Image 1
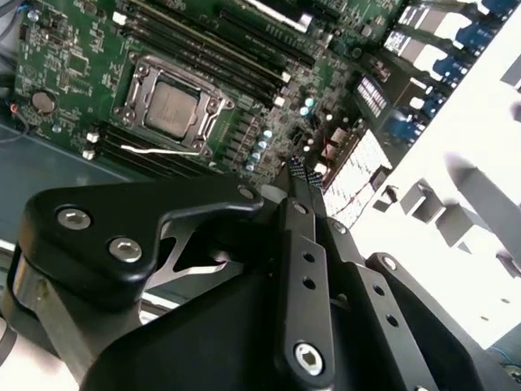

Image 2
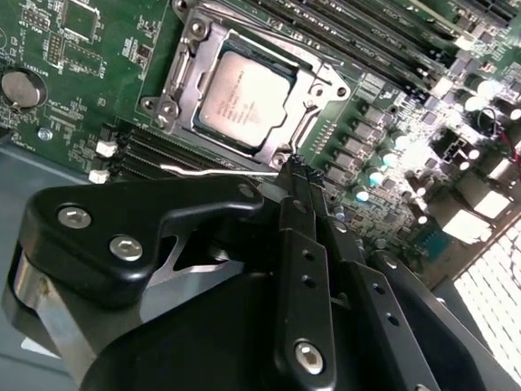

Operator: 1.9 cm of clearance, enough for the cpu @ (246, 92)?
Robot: No
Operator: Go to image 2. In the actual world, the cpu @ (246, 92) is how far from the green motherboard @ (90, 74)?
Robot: About 8.7 cm.
